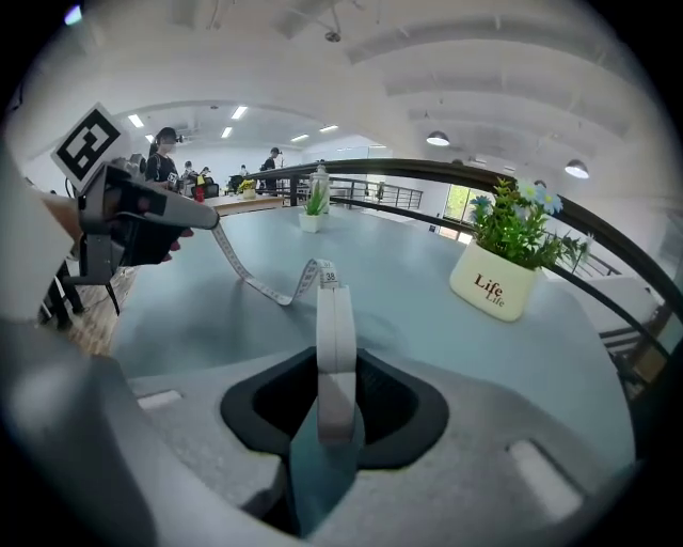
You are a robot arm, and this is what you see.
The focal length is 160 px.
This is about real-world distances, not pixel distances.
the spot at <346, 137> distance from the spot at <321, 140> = 86 centimeters.
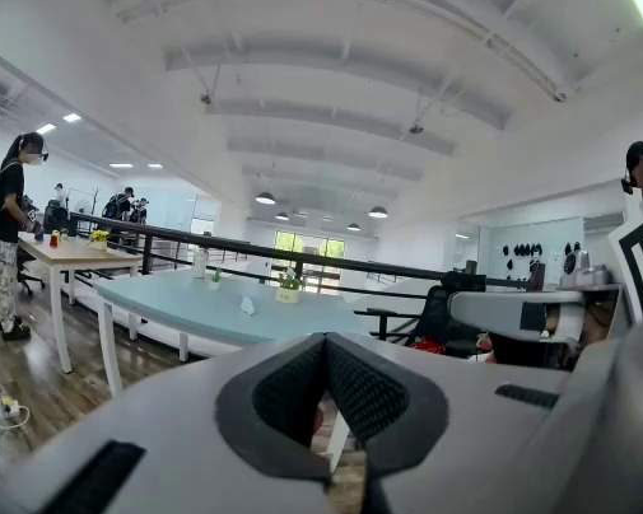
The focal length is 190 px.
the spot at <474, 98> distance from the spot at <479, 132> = 96 centimeters.
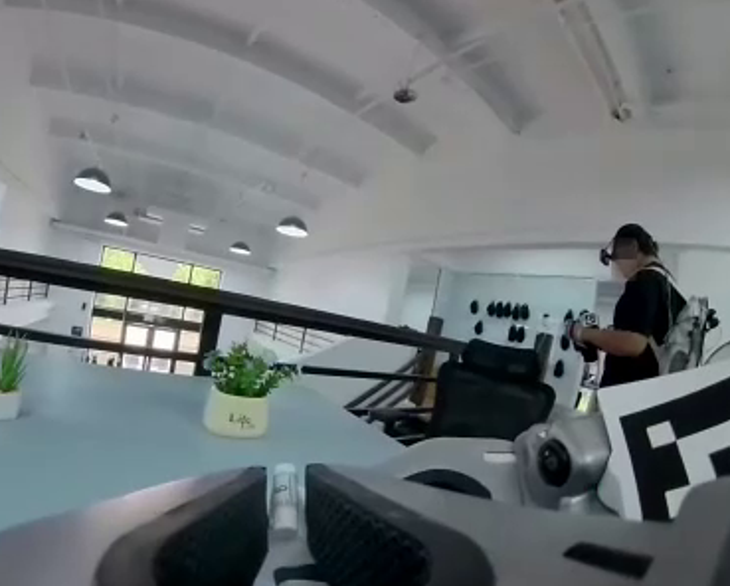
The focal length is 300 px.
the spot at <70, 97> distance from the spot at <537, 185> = 598 centimeters.
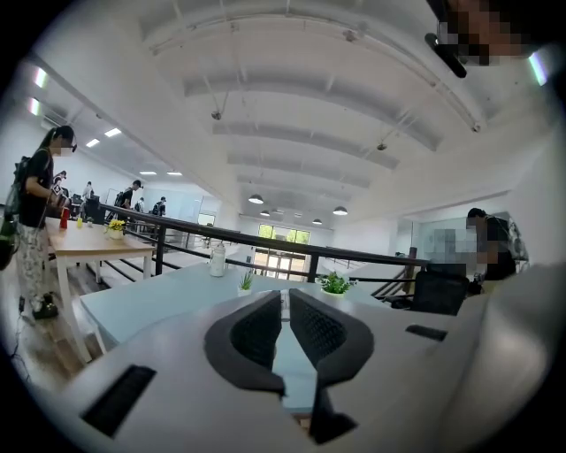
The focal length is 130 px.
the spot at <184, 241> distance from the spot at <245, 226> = 320 centimeters.
